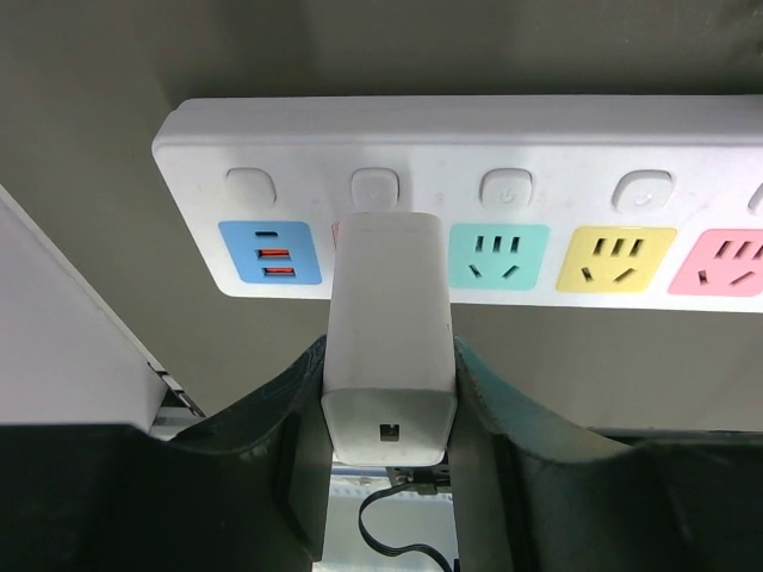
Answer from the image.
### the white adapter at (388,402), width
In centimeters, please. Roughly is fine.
About 3 cm

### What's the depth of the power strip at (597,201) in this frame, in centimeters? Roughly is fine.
About 15 cm

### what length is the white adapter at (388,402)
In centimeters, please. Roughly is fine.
About 7 cm

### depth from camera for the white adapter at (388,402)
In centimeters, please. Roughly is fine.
About 11 cm

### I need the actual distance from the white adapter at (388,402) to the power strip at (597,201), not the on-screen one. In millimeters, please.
About 96 mm

